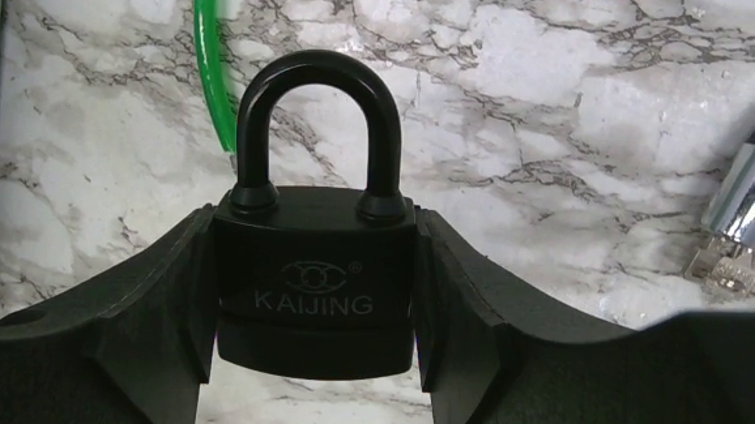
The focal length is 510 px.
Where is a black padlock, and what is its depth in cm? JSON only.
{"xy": [315, 261], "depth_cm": 12.6}
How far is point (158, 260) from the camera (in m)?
0.101
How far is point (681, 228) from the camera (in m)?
0.230
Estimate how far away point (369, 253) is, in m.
0.125
